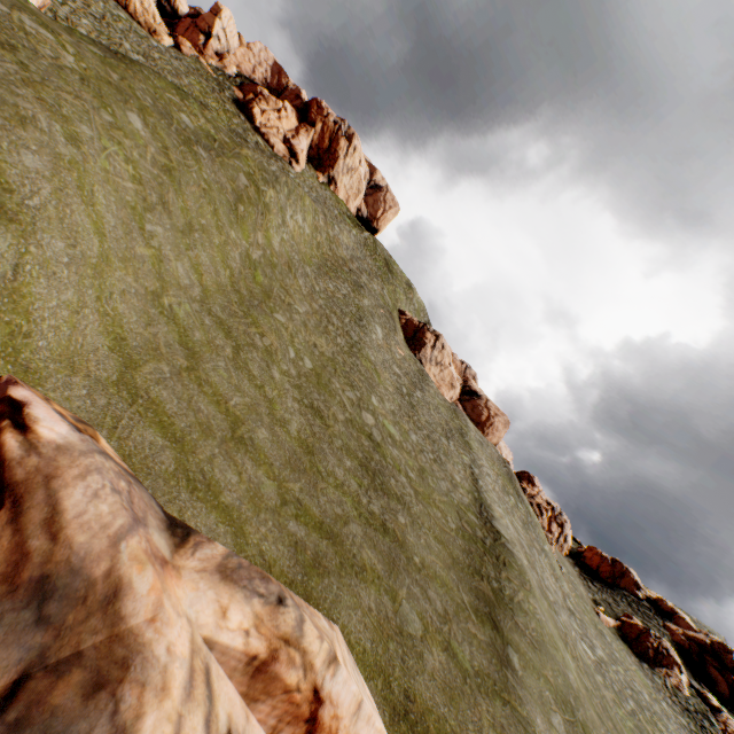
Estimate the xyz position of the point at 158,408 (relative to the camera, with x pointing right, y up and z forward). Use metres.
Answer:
(-6.40, -1.29, 11.29)

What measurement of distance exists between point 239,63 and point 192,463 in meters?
74.9

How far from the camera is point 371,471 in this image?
800 inches

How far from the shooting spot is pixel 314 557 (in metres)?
12.6

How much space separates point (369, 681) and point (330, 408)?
13403 mm

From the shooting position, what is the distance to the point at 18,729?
11.5 ft

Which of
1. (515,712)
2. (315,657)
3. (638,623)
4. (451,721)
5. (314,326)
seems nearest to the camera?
(315,657)

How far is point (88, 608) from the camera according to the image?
457 cm

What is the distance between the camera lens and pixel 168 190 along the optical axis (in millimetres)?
16922

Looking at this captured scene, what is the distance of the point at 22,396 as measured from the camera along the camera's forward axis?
16.9 feet

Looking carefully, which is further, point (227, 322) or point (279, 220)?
point (279, 220)

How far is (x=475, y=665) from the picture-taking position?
14180 mm

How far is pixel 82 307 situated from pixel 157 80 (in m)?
21.6

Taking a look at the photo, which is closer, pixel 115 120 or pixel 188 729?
pixel 188 729

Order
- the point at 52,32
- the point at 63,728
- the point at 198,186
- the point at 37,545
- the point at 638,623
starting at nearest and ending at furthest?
the point at 63,728
the point at 37,545
the point at 52,32
the point at 198,186
the point at 638,623

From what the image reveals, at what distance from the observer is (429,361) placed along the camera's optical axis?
55219 mm

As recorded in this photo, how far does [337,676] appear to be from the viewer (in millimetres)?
7363

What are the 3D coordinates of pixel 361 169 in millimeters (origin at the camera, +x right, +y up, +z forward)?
(-992, 38038, 70562)

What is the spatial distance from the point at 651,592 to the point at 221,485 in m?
66.7

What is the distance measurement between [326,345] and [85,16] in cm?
3839

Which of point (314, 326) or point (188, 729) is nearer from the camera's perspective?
point (188, 729)

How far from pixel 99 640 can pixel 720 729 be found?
54.1 meters

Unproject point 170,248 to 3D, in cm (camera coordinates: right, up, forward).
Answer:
(-847, 511, 1580)
